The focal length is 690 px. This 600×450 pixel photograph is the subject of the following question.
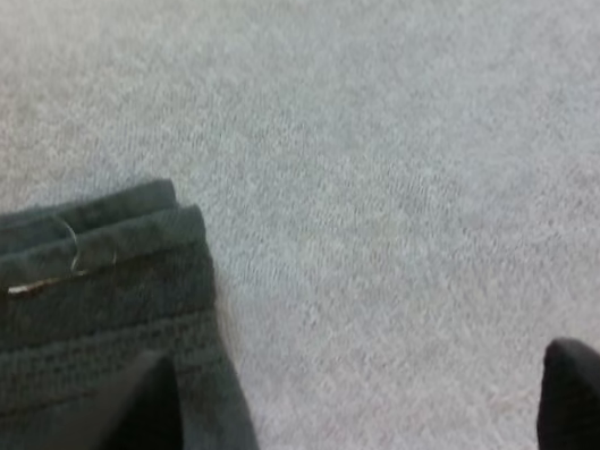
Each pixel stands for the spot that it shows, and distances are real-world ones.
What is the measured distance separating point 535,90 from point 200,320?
216mm

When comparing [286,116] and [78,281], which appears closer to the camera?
[78,281]

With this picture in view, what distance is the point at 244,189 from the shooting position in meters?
0.337

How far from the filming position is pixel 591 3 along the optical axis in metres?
0.381

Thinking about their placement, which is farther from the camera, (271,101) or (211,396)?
(271,101)

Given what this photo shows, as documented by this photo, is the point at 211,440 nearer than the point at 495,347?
Yes

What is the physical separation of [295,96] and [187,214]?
8.9 centimetres

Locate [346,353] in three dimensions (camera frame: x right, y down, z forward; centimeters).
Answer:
(2.3, 6.2, 33.4)

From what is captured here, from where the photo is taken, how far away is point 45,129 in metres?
0.326

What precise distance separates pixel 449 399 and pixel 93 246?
18.3 cm

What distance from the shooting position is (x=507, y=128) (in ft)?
1.191

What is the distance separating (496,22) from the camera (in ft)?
1.215

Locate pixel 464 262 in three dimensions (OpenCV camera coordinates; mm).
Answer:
(84, 19, 349)

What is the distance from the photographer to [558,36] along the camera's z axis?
1.230 ft

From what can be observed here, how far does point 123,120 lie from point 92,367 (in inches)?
4.53

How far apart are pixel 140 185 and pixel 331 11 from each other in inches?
5.19

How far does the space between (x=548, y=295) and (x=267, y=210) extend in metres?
0.152

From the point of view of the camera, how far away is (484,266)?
1.151ft

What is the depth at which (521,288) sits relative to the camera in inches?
13.86

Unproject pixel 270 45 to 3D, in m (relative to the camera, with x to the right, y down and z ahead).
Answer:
(-0.015, -0.090, 0.349)

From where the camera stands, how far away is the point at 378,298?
13.39 inches
